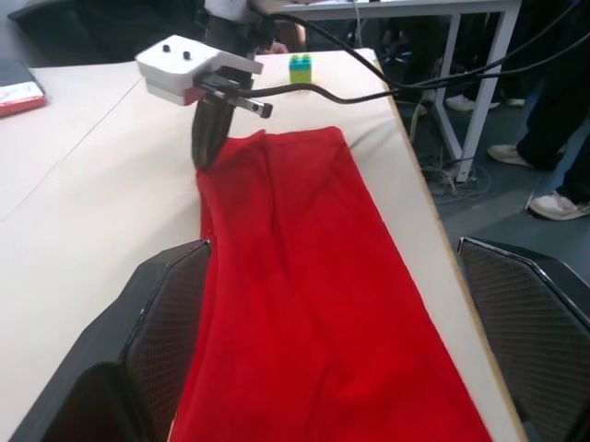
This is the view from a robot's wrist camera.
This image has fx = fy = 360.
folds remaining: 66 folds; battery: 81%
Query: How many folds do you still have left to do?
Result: 66 folds
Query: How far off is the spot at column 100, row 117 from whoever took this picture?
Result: ~49.6 cm
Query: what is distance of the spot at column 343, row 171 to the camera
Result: ~35.2 cm
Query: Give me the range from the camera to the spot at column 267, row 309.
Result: ~23.5 cm
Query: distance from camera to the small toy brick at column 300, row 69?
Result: ~50.8 cm
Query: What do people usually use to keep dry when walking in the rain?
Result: An umbrella or a raincoat
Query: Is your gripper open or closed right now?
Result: My gripper is open.
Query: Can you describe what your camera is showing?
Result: A red cloth lies on a pale table between my dark gripper fingers, with another robot gripper touching its far end, a small green and yellow block behind it, and people's feet on the floor to the right.
